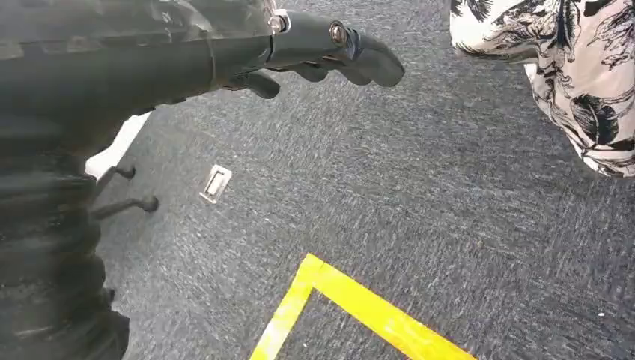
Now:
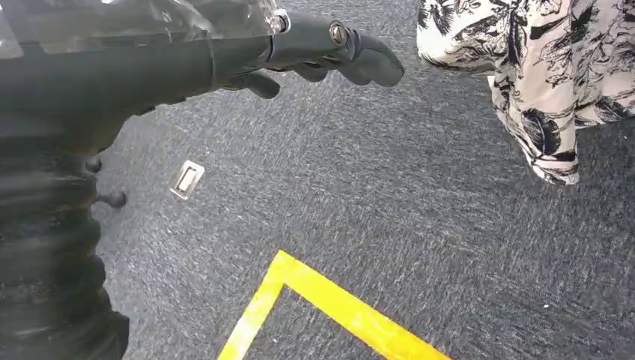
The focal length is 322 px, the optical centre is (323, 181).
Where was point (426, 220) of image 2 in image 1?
[461, 220]
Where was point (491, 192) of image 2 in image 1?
[532, 190]
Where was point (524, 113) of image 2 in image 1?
[574, 100]
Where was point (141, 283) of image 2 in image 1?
[173, 285]
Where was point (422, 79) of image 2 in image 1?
[452, 74]
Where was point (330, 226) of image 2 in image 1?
[359, 228]
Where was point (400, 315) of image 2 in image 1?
[436, 321]
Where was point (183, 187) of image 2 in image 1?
[211, 191]
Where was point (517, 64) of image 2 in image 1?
[566, 46]
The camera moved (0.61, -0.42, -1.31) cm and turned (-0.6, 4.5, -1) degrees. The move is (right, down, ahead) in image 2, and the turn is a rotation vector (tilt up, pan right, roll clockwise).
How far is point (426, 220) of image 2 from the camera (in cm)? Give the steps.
Same point in image 1: (461, 220)
Lens distortion: small
Corrected for the turn = (461, 220) rotated by (0.6, -4.5, 1) degrees = (431, 218)
Shift in x = 431 - 426 = 5 px, too small to triangulate
Depth ~ 59.1 cm
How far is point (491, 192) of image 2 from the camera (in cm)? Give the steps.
Same point in image 1: (532, 190)
Lens distortion: small
Corrected for the turn = (532, 190) rotated by (0.6, -4.5, 1) degrees = (498, 190)
Shift in x = 498 - 491 = 7 px, too small to triangulate
Depth ~ 54.7 cm
